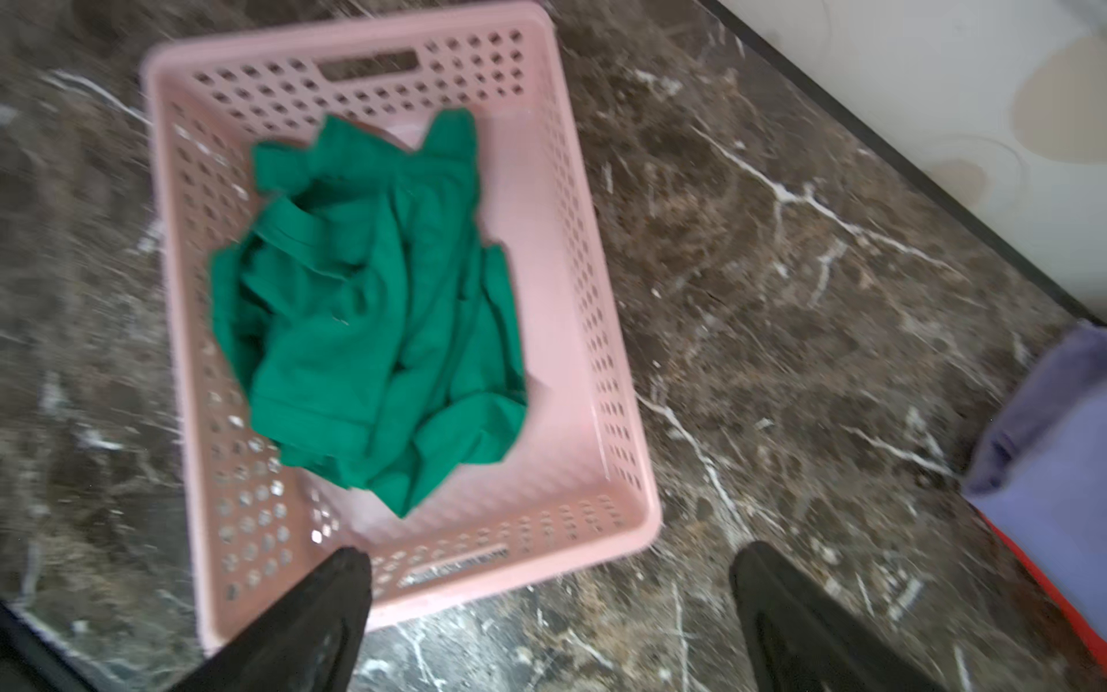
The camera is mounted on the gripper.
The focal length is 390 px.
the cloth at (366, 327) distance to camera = 25.6 cm
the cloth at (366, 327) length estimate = 27.4 cm
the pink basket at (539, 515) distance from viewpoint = 28.6 cm
